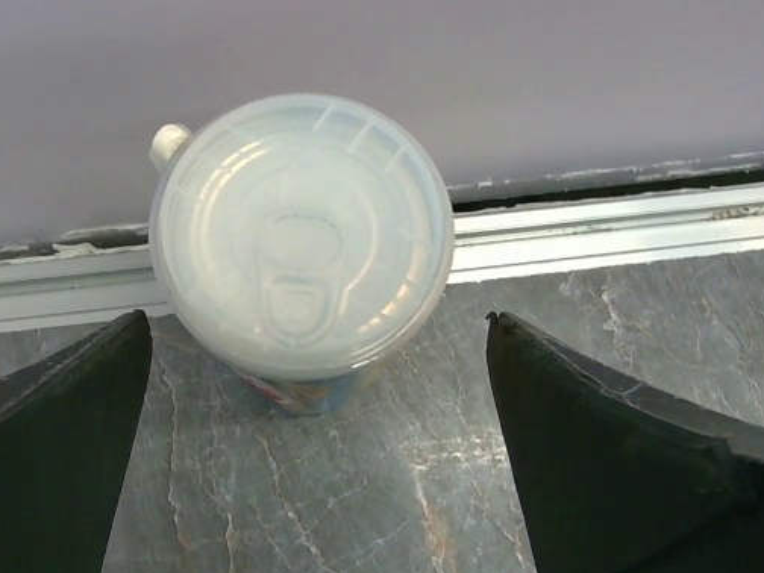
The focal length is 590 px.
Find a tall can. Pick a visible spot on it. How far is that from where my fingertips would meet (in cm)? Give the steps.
Where the fingertips would meet: pixel (317, 334), depth ≈ 14.9 cm
Tall can: pixel (302, 219), depth ≈ 12.6 cm
Forward = object depth − fingertip depth = 12.6 − 14.9 = -2.3 cm
Right of the fingertips ≈ -0.3 cm
Down from the fingertips ≈ -2.7 cm
Distance = √(forward² + right² + down²) = √((-2.3)² + (-0.3)² + (-2.7)²) = 3.6 cm
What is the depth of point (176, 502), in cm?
24.2
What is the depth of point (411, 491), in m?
0.24
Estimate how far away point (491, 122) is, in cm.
27.6
